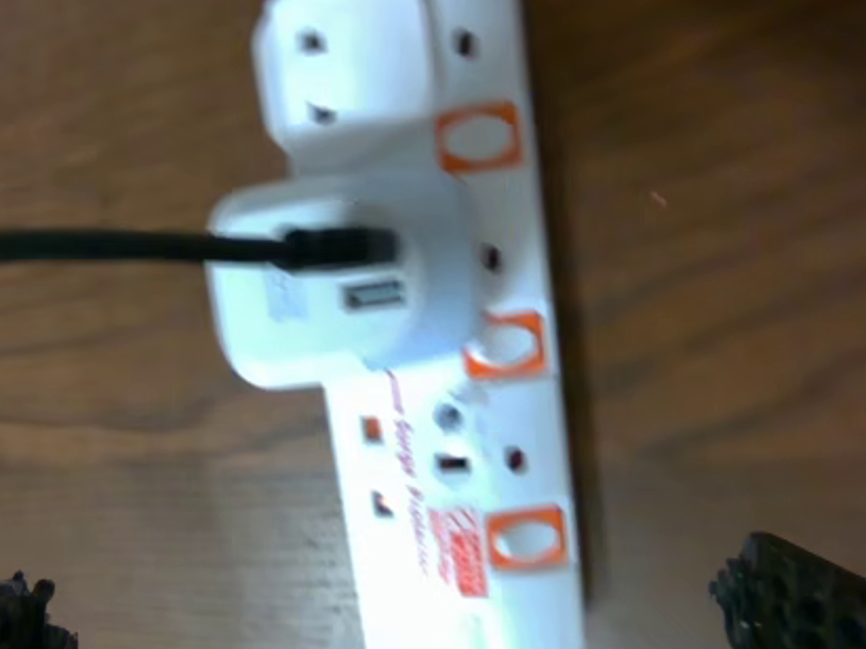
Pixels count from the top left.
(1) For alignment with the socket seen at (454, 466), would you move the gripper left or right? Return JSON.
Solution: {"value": "right"}
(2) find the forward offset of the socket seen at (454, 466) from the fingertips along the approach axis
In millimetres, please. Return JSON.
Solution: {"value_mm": 91}
